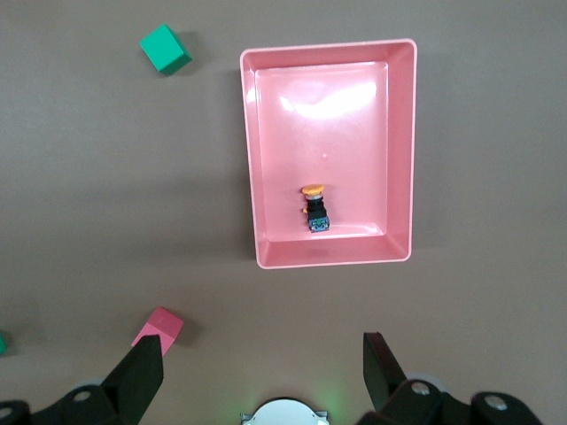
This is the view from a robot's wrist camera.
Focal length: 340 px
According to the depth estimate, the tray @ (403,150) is 0.521 m from the camera.
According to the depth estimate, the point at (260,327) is 0.681 m from the camera.
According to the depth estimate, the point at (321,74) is 0.558 m from the camera.
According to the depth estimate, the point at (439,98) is 0.567 m from the camera.
